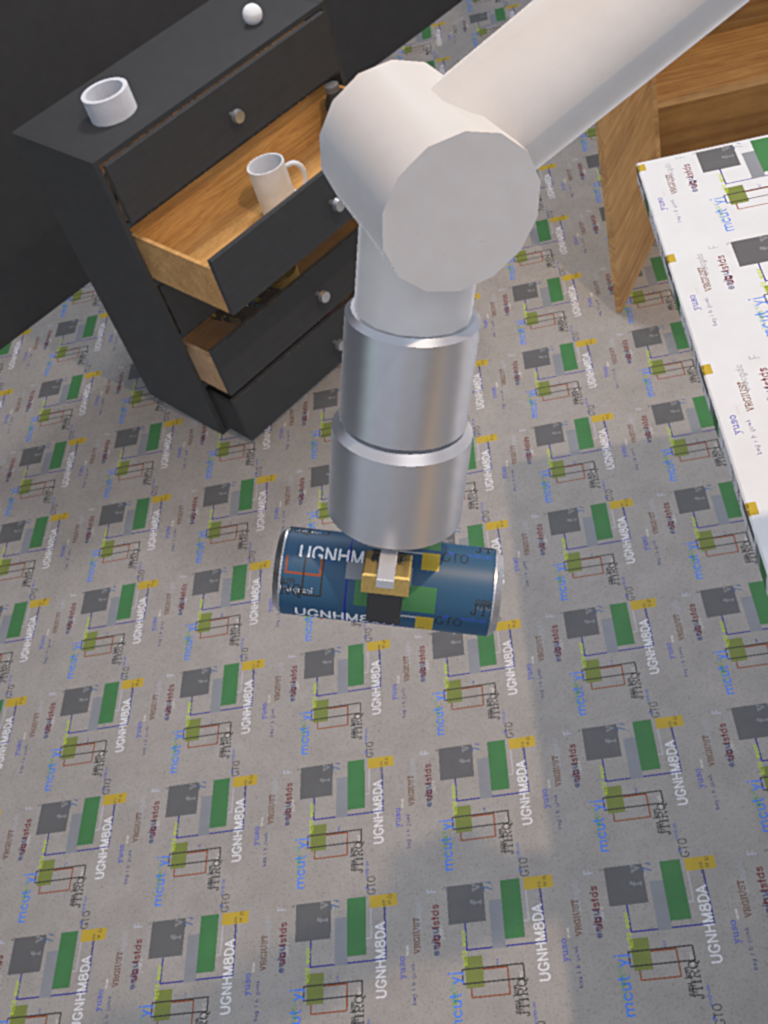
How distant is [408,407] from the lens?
56.7 centimetres

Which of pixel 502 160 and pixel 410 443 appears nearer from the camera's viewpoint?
pixel 502 160

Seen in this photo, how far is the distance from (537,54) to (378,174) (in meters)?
0.086

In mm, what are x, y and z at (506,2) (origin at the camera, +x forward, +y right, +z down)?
(3652, 398, -1654)

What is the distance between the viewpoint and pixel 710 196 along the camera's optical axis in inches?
53.26

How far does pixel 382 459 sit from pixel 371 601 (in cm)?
9.5

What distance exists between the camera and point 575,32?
1.595 ft

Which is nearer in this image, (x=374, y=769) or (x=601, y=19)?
(x=601, y=19)

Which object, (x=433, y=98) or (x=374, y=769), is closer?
(x=433, y=98)

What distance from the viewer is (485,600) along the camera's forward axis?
651mm

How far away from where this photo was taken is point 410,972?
1667 mm

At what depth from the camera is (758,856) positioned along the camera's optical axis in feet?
5.440

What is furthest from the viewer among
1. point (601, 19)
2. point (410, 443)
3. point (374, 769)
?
point (374, 769)

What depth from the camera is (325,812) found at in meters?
1.874

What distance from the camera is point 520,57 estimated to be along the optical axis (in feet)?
1.615

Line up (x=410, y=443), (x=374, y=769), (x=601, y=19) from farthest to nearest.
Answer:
1. (x=374, y=769)
2. (x=410, y=443)
3. (x=601, y=19)

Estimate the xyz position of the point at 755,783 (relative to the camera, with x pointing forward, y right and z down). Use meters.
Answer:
(1.732, 0.572, 0.418)

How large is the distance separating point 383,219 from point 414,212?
1.5 cm

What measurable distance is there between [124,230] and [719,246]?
126.5cm

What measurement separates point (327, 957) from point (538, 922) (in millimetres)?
325

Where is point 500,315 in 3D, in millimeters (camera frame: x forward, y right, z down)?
(2616, 271, -457)

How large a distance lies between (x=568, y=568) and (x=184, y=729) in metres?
0.765

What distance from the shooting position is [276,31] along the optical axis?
88.27 inches
